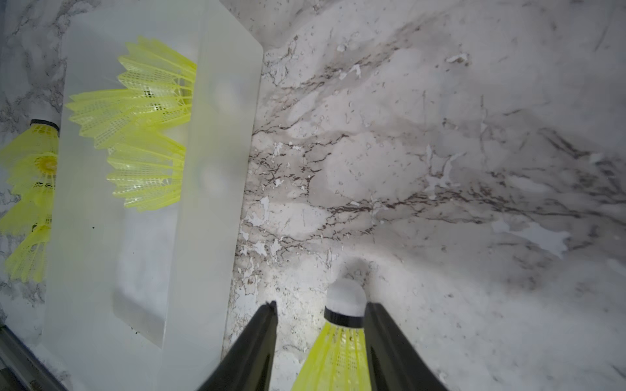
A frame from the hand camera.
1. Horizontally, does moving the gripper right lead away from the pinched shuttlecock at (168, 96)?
Yes
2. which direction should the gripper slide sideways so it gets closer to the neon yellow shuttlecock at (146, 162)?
left
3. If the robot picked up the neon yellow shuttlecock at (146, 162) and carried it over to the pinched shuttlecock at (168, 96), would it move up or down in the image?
up
